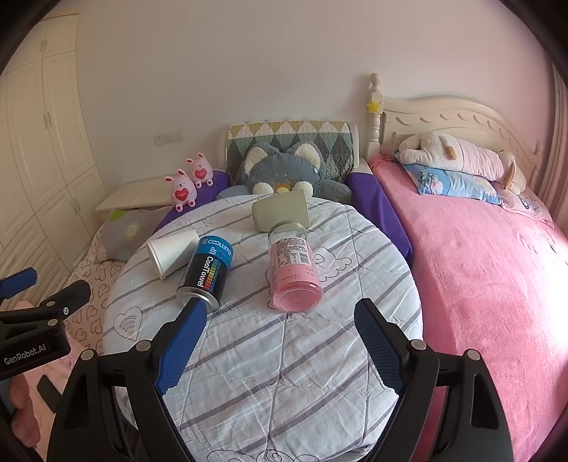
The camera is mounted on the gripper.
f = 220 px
Q1. Hey, which is nearer the camera, the pink jar at [293, 272] or the surface at [357, 123]?
A1. the pink jar at [293, 272]

Q2. What distance separates the surface at [147, 331] from the camera? Roughly is fine. Write numbers in words.
A2. eleven inches

Q3. How far does the surface at [177, 143] lie from the point of view of this shot? Roughly is fine. Write numbers in words.
A3. fifty-one inches

Q4. Which is nearer to us in this shot, the surface at [236, 159] or the surface at [442, 241]?
A4. the surface at [442, 241]

